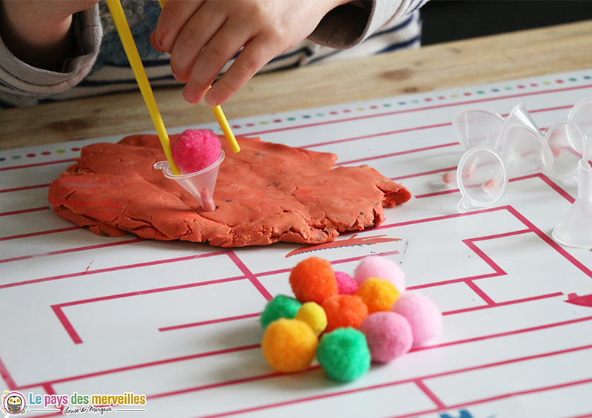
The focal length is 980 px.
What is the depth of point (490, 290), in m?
0.474
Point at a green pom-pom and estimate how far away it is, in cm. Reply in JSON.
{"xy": [344, 354], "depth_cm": 41.2}
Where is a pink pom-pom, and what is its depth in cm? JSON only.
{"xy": [419, 316], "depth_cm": 43.3}
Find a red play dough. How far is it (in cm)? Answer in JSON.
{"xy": [240, 194], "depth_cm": 54.2}
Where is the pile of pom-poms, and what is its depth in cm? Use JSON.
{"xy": [346, 319], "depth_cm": 42.9}
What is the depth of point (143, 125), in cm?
65.2
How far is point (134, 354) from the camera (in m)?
0.441
